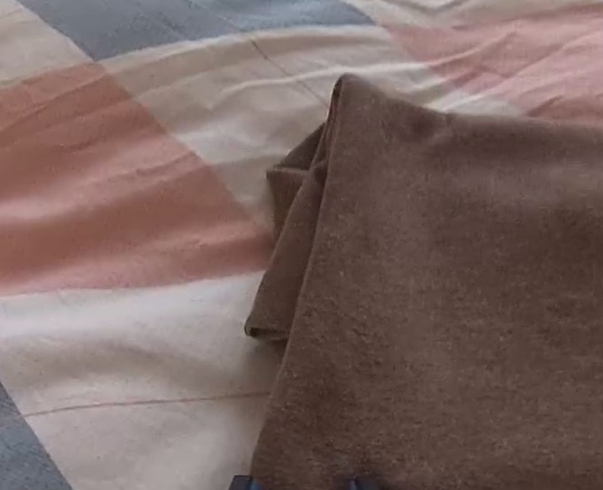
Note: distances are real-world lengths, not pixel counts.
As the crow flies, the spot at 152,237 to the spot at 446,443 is 148 mm.
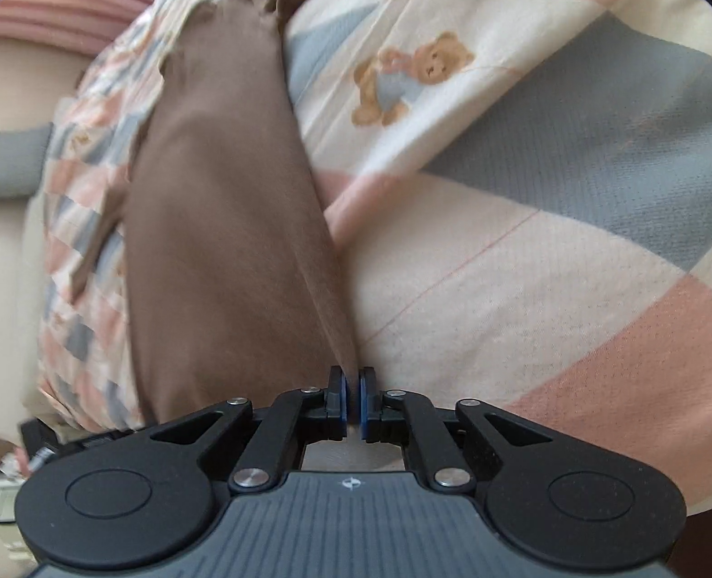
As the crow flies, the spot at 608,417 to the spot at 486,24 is 206 mm.
